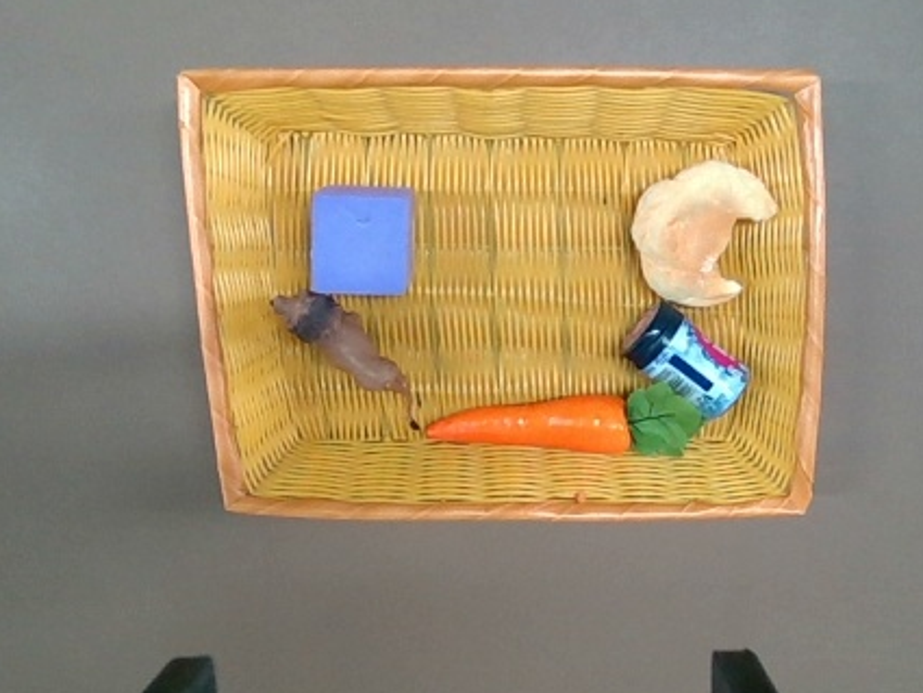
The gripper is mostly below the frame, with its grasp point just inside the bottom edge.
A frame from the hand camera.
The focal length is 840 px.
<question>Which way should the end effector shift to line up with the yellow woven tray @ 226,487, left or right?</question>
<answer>left</answer>
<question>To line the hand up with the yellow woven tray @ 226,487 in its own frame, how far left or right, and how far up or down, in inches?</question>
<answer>left: 7.0 in, down: 2.6 in</answer>
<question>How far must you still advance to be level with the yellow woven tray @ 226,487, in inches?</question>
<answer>approx. 14.8 in</answer>
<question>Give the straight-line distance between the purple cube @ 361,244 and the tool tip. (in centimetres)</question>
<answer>approx. 39.3 cm</answer>
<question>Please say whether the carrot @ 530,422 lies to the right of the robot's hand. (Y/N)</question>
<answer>Y</answer>
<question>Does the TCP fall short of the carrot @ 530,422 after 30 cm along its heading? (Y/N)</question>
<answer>Y</answer>
